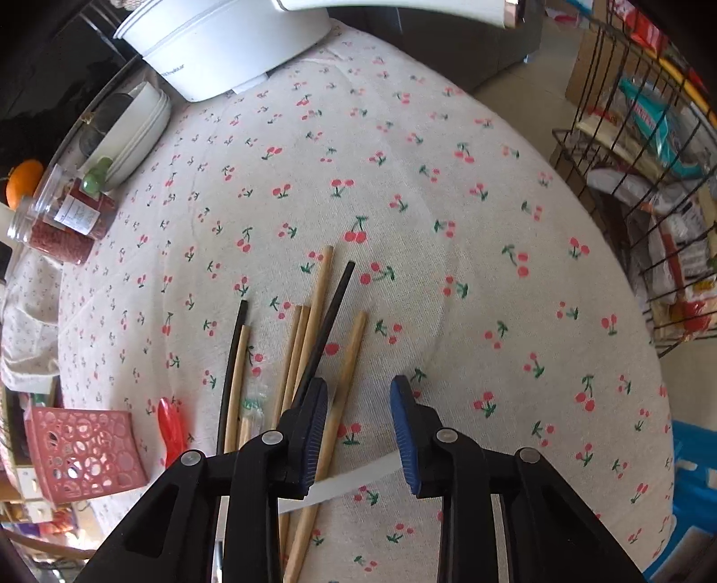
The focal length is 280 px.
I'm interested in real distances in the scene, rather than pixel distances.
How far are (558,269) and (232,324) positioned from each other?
0.18 m

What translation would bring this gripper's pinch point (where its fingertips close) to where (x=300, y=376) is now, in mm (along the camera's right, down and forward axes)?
(-31, -6, 4)

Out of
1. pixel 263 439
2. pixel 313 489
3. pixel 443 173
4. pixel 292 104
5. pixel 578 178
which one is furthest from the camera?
pixel 578 178

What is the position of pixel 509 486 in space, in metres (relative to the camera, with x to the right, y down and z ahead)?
(0.045, 0.051, 0.062)

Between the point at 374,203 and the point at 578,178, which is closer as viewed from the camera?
the point at 374,203

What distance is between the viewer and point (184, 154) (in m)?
0.21

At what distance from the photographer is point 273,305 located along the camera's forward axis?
14.9cm

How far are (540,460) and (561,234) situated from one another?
118 millimetres

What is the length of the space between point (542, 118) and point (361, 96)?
63.5cm

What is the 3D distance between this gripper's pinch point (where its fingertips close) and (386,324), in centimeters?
3.4

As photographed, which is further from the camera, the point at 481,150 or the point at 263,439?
the point at 481,150

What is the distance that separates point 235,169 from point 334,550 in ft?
0.88

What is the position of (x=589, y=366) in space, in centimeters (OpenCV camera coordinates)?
(11.5, 2.5, 10.1)

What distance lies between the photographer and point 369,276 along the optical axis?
140 millimetres

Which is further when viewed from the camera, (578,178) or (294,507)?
(578,178)

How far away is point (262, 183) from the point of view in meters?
0.17

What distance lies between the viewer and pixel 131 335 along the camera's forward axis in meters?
0.17

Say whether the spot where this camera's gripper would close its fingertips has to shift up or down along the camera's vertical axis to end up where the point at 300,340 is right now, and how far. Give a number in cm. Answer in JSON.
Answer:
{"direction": "up", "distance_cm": 2.4}

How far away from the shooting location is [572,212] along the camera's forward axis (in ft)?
0.39

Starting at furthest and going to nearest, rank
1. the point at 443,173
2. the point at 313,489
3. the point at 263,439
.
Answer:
the point at 443,173, the point at 313,489, the point at 263,439

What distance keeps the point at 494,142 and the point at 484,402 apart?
0.517ft

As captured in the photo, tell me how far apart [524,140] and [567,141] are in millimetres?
201

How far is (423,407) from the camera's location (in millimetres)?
98

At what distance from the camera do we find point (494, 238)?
0.13m

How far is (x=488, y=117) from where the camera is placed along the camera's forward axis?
14.5 cm

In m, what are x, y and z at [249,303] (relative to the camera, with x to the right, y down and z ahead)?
(-0.065, -0.007, 0.153)

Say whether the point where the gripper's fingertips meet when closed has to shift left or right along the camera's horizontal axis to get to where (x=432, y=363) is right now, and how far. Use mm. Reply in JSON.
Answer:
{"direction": "right", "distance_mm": 32}
